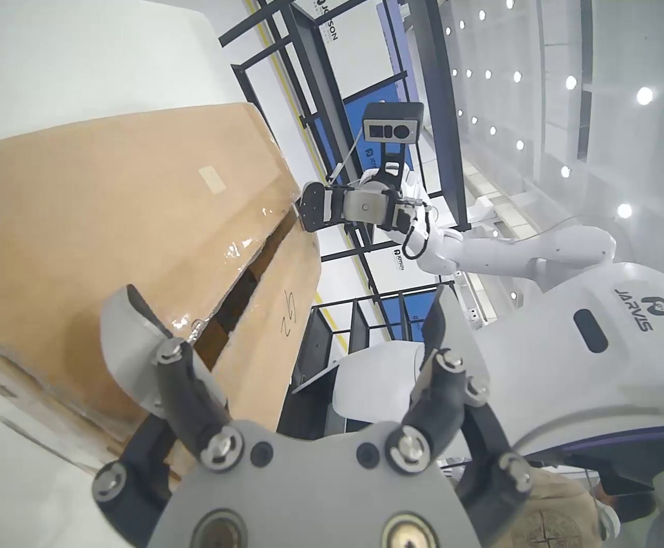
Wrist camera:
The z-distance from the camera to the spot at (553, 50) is 393.5 centimeters.
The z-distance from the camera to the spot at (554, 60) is 400.1 centimeters.
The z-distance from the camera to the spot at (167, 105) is 35.9 centimeters.
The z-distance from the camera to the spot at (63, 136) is 9.6 centimeters.
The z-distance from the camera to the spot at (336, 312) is 250.2 centimeters.
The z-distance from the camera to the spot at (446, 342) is 9.5 centimeters.
